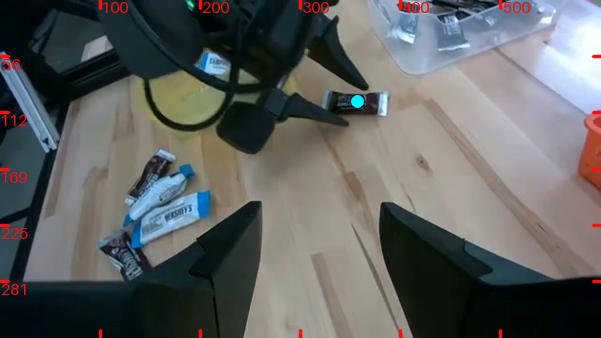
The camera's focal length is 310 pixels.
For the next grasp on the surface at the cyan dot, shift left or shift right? Right
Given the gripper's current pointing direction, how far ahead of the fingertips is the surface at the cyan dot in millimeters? 238 millimetres
